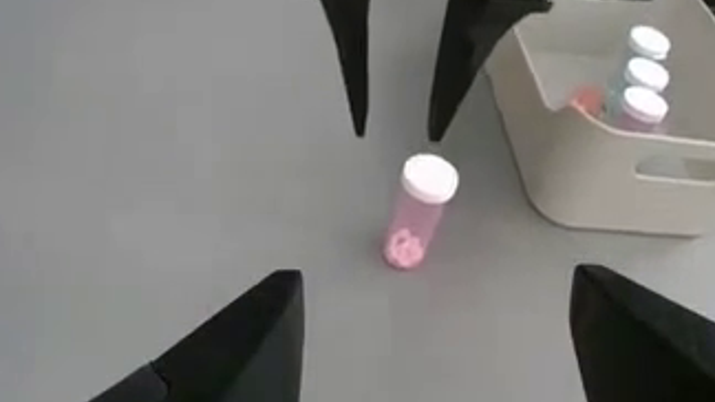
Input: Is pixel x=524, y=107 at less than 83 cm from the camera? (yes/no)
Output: Yes.
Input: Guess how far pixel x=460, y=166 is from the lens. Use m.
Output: 0.433 m.
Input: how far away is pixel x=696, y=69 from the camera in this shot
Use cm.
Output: 47.4 cm.
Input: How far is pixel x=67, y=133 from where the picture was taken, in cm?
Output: 39.0 cm.
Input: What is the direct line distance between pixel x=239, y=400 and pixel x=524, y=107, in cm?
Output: 38.2 cm.
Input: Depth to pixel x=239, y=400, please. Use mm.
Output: 73 mm.
